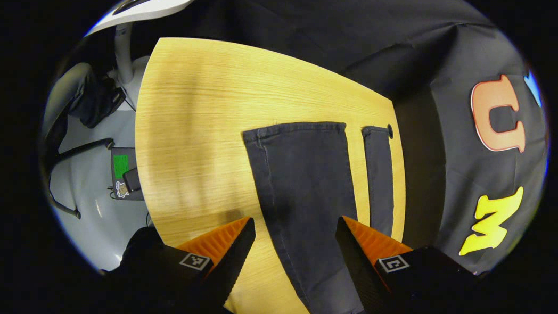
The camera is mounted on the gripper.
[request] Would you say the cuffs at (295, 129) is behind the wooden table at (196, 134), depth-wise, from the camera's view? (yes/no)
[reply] yes
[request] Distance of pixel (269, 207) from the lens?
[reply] About 0.187 m.
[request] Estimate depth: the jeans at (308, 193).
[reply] Looks like 0.223 m.
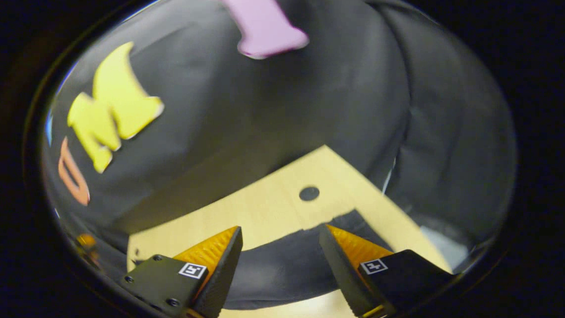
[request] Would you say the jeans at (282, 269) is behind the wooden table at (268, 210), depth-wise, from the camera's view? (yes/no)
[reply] no
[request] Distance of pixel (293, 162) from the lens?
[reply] About 0.482 m.
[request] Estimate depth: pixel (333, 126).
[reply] Looks like 0.446 m.
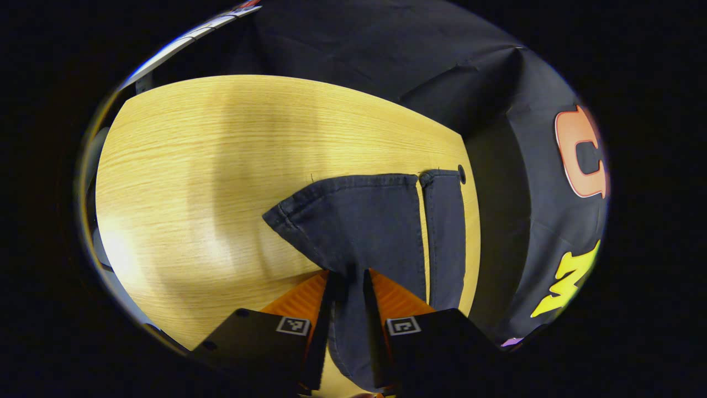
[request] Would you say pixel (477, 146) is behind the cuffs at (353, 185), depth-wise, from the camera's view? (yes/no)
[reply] yes
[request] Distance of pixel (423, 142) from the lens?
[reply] About 0.281 m.
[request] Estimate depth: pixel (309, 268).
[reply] Looks like 0.136 m.
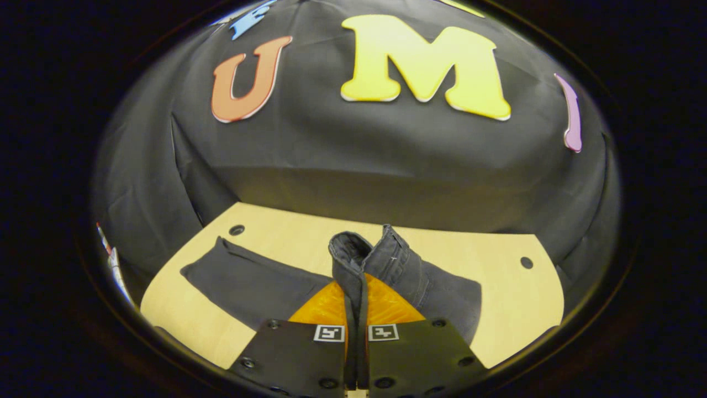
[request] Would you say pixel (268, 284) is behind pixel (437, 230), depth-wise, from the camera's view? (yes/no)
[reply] no
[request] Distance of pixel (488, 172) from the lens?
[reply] About 0.288 m.
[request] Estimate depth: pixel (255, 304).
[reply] Looks like 0.208 m.
